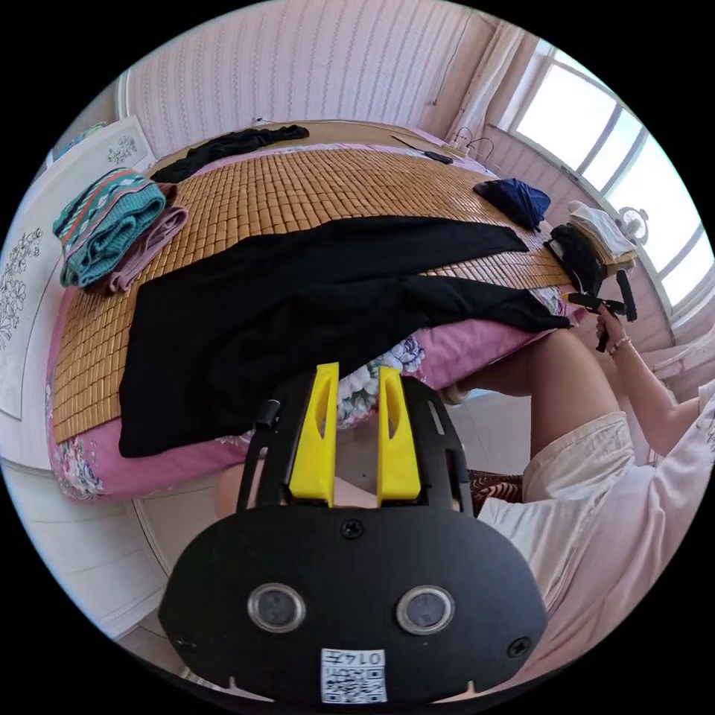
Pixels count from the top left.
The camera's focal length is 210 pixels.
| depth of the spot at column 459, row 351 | 35.1 cm |
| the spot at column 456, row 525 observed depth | 4.5 cm |
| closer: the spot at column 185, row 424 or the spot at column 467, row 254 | the spot at column 185, row 424 |
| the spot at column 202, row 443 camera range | 23.6 cm |
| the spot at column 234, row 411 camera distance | 25.1 cm |
